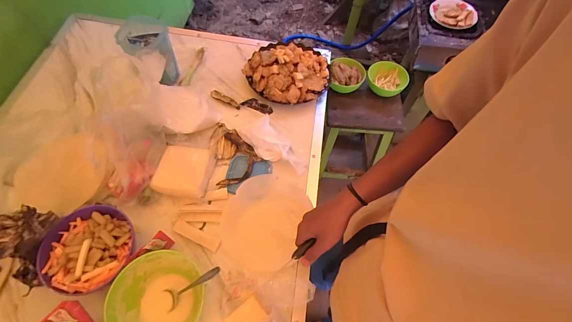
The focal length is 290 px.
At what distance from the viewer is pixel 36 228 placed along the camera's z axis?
470 millimetres

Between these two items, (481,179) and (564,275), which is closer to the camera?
(564,275)

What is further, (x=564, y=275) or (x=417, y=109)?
(x=417, y=109)

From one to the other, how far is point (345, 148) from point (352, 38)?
756 millimetres

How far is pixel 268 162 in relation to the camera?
67.8 cm

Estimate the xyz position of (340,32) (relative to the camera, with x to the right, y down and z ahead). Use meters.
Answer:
(0.357, -0.839, 1.892)

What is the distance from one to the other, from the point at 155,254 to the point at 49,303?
0.714ft

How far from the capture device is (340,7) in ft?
6.026

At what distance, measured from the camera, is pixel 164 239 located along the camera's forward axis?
0.539 meters

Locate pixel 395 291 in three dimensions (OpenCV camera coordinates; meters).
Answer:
(0.122, 0.146, 0.324)

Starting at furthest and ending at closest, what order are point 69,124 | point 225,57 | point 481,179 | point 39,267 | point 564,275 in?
1. point 225,57
2. point 69,124
3. point 39,267
4. point 481,179
5. point 564,275

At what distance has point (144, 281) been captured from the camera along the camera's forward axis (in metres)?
0.518

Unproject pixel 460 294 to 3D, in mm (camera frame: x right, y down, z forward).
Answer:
(153, 117, 254)

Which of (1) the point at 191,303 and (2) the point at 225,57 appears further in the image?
(2) the point at 225,57

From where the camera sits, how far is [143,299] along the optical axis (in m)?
0.513

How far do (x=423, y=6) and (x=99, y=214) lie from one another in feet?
4.249

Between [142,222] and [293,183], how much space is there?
12.87 inches

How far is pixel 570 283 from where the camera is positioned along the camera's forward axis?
173mm

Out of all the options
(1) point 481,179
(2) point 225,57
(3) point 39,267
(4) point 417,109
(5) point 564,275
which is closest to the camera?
(5) point 564,275

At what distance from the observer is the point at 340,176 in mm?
1376

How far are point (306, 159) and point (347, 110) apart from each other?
45.0 centimetres

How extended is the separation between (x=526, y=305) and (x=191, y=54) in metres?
0.847

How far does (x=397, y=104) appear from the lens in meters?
1.093
